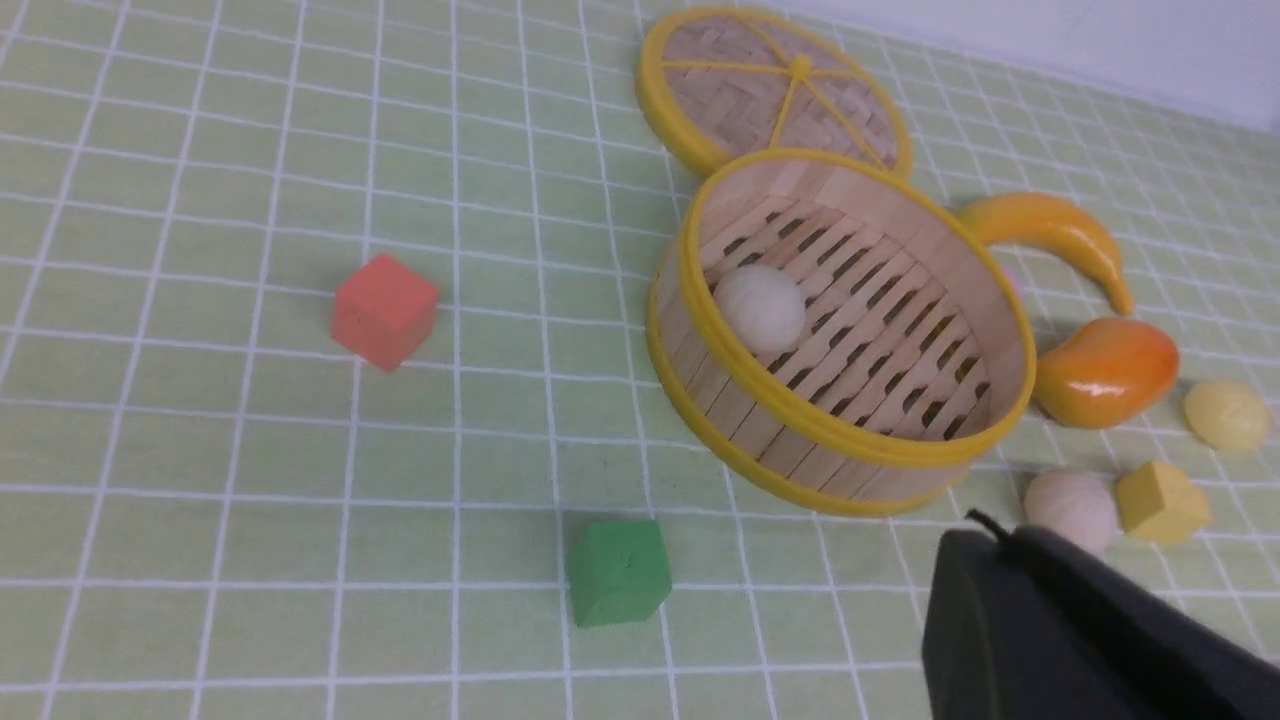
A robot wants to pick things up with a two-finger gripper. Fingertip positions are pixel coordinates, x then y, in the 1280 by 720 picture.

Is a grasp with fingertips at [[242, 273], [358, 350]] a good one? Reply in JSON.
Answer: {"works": false, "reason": "finger_hits_object"}

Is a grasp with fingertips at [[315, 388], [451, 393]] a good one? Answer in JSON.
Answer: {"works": false, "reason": "misses"}

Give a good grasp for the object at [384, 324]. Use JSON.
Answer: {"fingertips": [[328, 286], [441, 361]]}

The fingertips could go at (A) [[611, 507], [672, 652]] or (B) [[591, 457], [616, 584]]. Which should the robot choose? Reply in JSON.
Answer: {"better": "A", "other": "finger_hits_object"}

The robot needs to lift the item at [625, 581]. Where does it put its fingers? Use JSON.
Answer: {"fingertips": [[555, 508], [665, 665]]}

